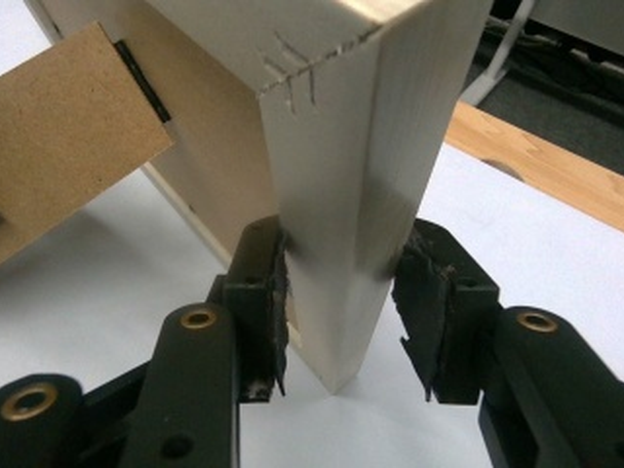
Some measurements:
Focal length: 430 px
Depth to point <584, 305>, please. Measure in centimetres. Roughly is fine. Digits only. 26
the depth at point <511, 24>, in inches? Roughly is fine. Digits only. 60
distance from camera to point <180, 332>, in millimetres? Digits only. 65
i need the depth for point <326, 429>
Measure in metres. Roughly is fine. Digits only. 0.20
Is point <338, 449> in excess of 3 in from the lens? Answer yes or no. yes
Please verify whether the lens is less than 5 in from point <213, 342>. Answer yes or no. yes
